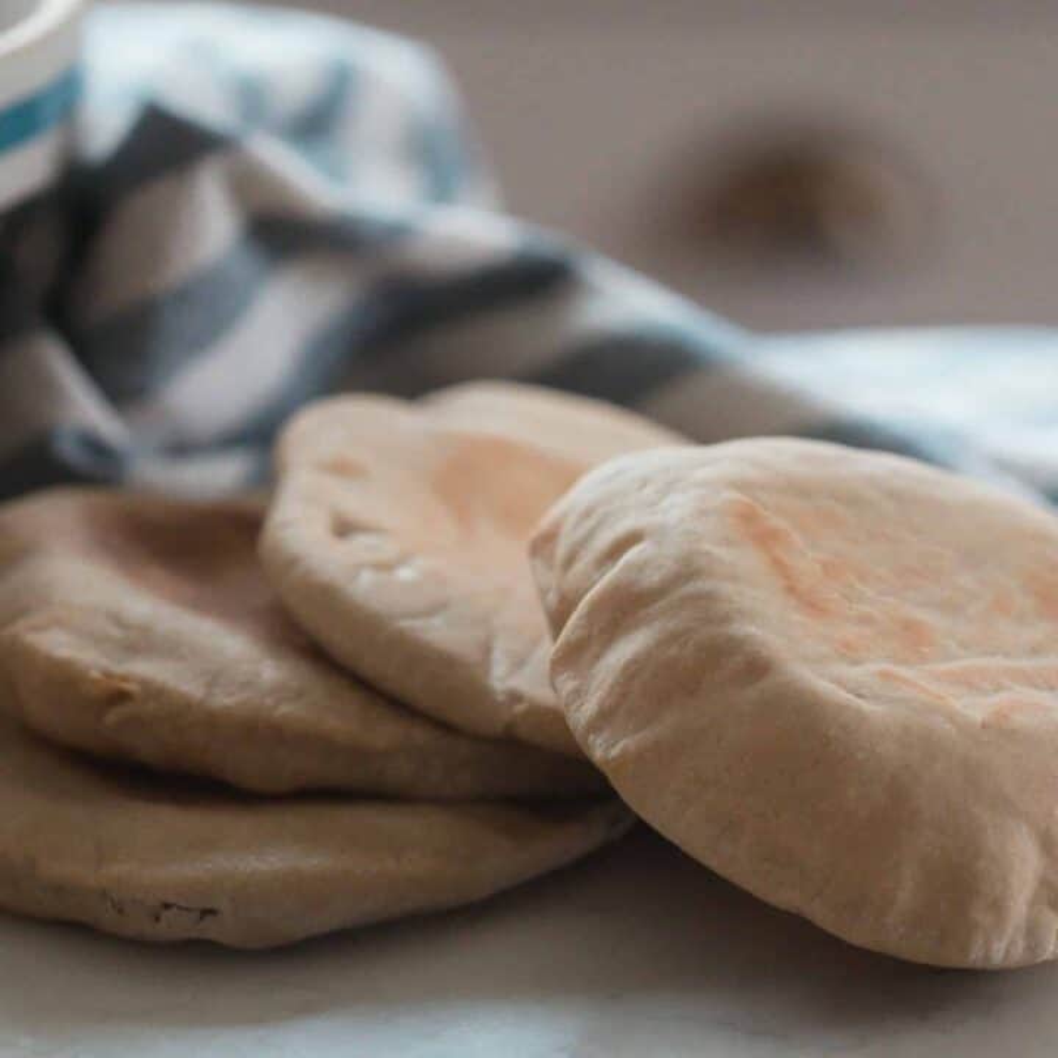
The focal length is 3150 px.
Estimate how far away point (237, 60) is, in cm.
120.6
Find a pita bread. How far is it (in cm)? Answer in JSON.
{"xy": [435, 541], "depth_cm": 89.3}
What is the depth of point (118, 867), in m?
0.797
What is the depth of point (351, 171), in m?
1.242
